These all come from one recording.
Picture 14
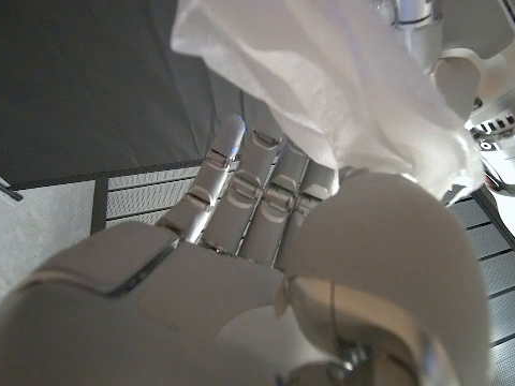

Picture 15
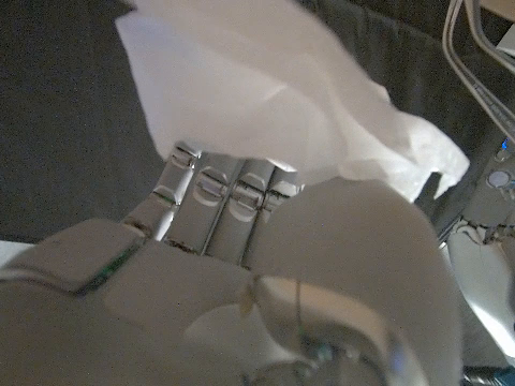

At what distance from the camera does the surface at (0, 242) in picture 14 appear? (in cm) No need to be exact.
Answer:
88 centimeters
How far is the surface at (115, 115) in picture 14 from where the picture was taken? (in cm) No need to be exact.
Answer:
65 centimeters
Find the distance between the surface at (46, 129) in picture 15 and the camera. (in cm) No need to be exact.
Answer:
53 centimeters
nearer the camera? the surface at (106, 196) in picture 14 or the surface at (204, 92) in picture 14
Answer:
the surface at (204, 92) in picture 14
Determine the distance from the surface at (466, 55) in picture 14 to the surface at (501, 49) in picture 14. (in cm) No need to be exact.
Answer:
3 centimeters
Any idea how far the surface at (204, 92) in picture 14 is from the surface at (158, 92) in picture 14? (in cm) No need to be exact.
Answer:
11 centimeters
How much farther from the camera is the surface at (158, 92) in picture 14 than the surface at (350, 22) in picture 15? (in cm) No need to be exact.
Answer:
11 centimeters
